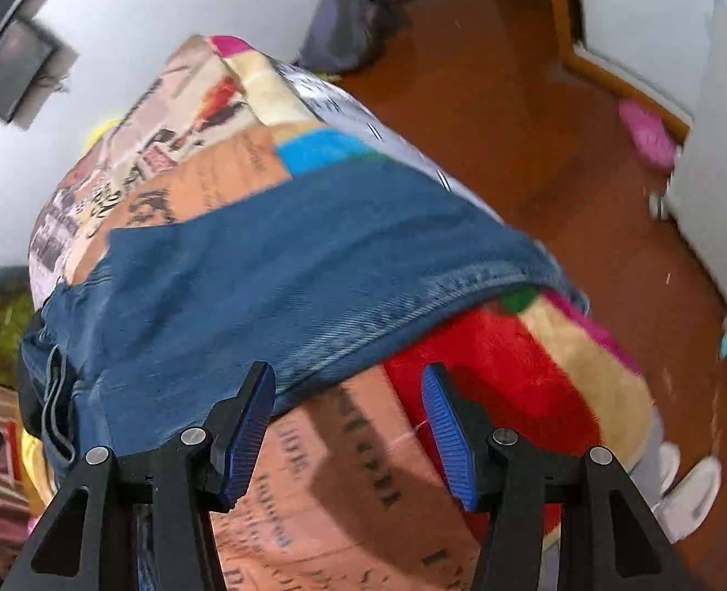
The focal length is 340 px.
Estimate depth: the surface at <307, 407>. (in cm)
14.0 cm
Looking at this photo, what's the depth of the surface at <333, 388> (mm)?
143 mm
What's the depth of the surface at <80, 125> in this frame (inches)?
37.0 in
